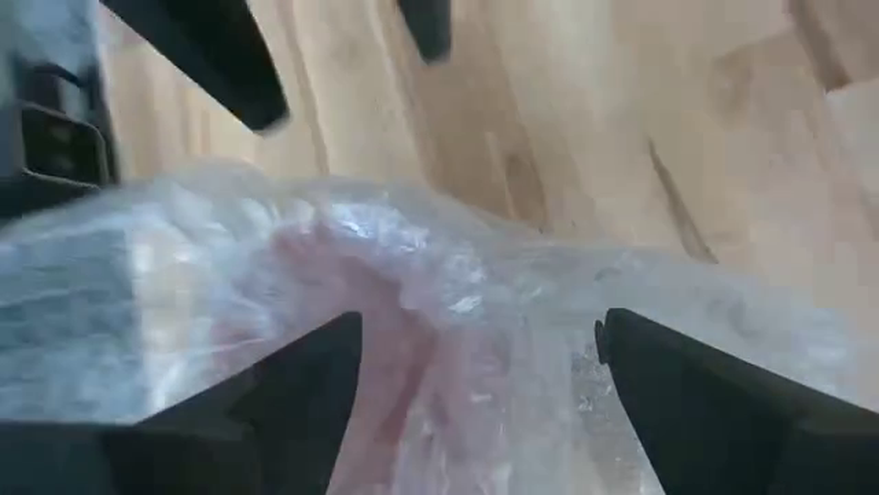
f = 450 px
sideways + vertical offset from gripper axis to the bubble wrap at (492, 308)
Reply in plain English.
You'd move 13 millimetres to the right and 43 millimetres down.
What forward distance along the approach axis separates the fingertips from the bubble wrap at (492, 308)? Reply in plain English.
Around 88 millimetres to go.
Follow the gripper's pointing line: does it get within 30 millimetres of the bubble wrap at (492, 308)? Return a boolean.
False
